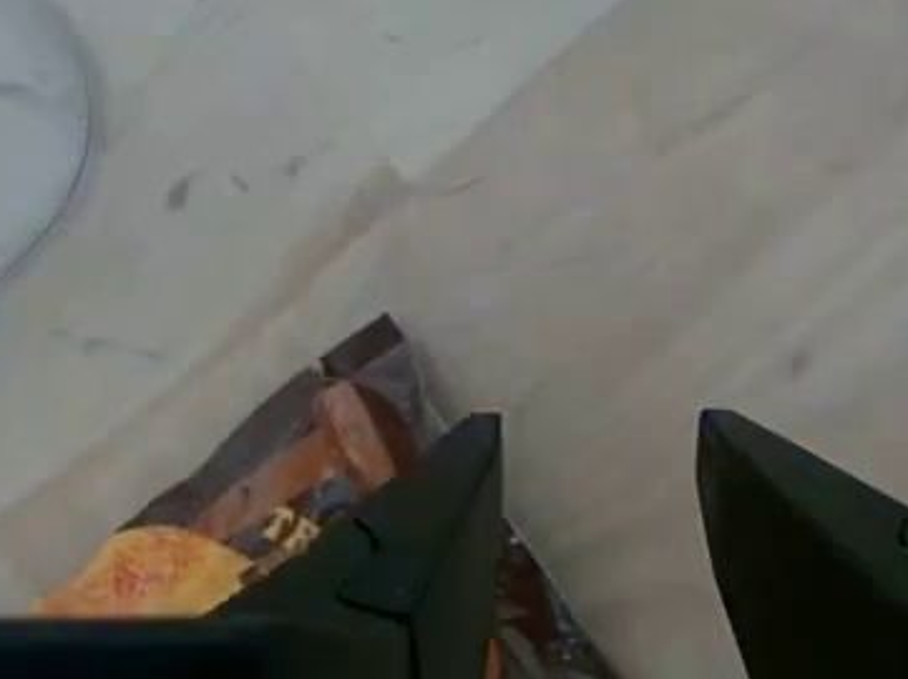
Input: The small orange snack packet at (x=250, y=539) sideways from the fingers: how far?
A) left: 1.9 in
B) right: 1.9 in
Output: A
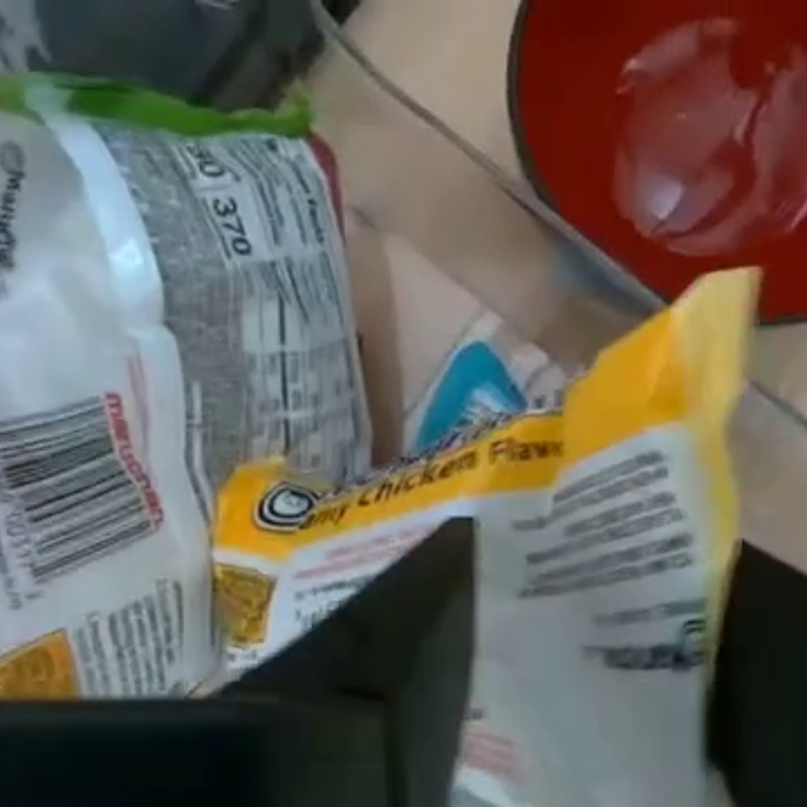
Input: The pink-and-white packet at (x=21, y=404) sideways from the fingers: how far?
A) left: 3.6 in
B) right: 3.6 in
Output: A
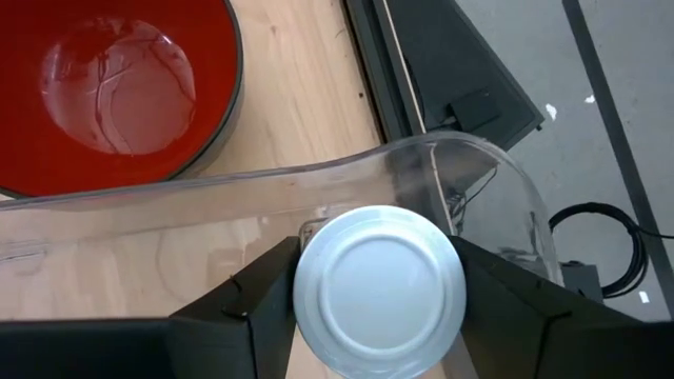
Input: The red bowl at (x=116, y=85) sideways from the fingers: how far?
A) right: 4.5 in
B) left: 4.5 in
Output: B
